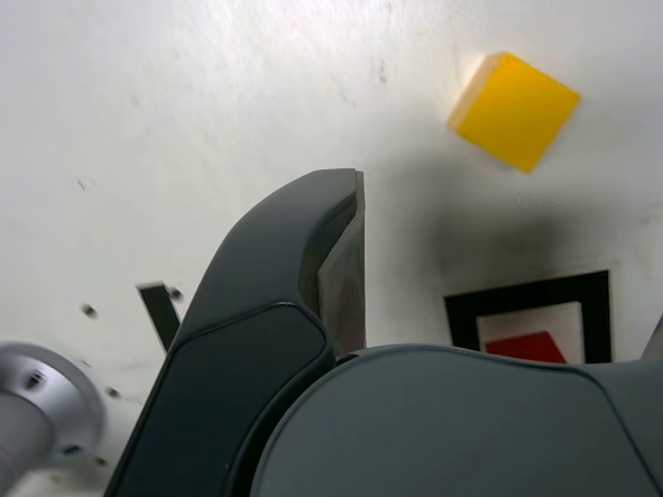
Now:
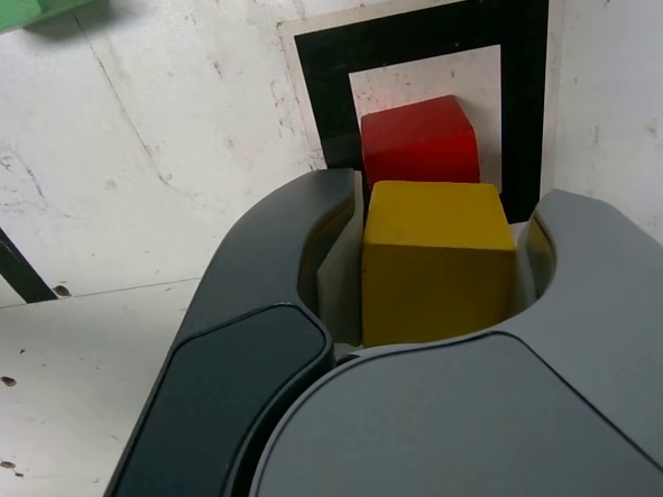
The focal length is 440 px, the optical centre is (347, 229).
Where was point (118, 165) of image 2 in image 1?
hidden
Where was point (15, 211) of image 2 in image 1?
hidden
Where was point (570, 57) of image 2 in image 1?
[628, 309]
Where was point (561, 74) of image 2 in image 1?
[623, 319]
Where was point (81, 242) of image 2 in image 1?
hidden
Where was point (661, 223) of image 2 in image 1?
out of view
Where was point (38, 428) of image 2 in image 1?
out of view
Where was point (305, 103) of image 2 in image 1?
[445, 334]
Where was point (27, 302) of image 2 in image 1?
hidden
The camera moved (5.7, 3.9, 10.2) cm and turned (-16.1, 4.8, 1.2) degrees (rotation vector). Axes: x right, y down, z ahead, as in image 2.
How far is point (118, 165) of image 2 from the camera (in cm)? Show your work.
In image 1: hidden, so can't triangulate
Depth by eye ≈ 20.2 cm
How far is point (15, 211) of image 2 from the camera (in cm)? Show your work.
In image 1: hidden, so can't triangulate
Depth by eye ≈ 21.5 cm
